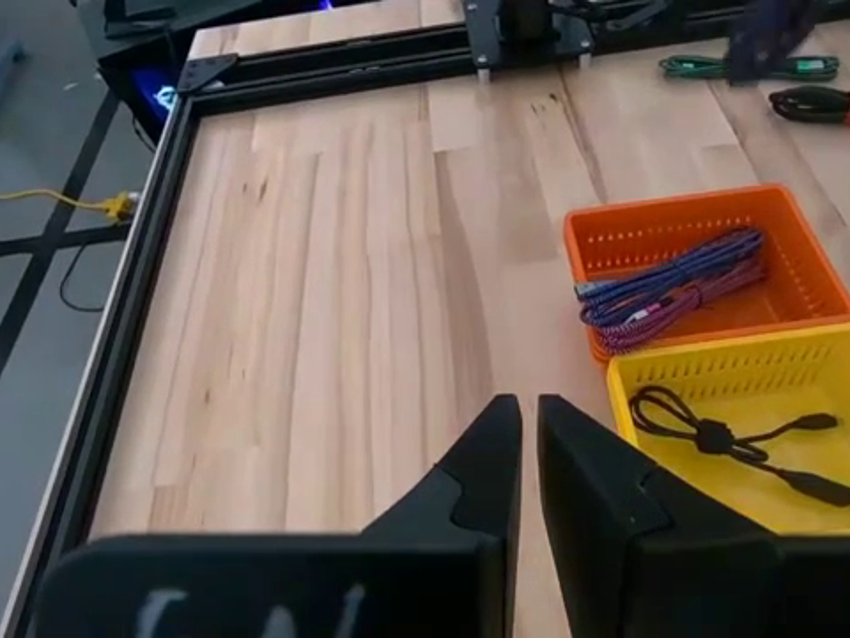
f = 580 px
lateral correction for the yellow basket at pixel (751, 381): Right.
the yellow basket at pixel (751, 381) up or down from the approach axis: Down.
